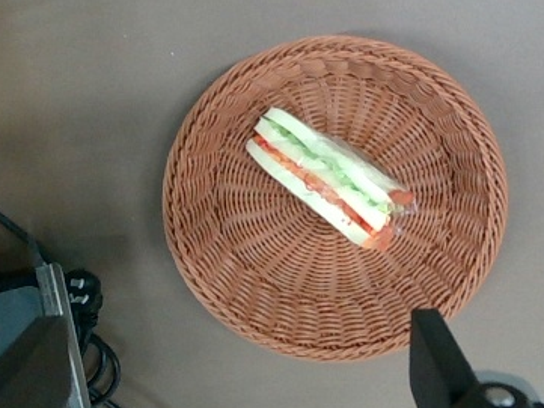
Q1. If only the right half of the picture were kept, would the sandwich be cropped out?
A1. no

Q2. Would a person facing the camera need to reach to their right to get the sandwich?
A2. no

